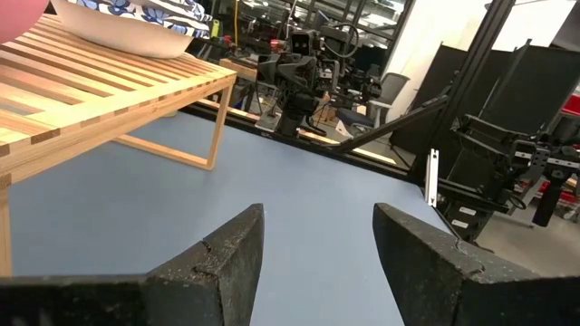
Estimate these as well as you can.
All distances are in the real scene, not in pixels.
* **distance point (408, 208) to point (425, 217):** 4.0 cm.
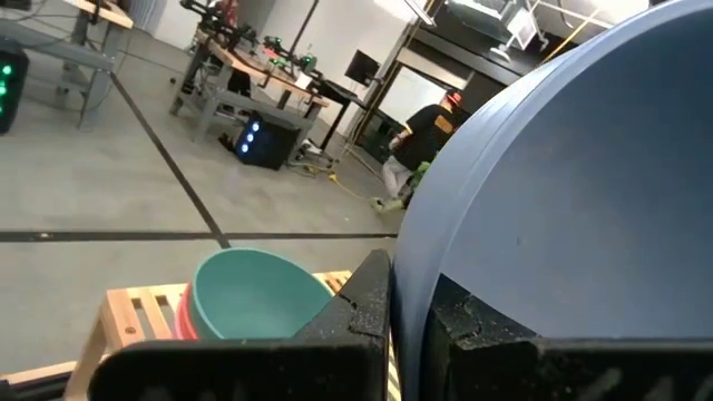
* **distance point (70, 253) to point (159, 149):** 153.2 cm.
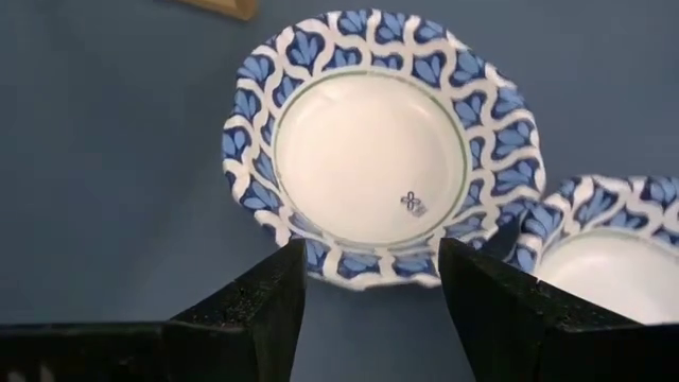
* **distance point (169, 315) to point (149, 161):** 11.3 cm.
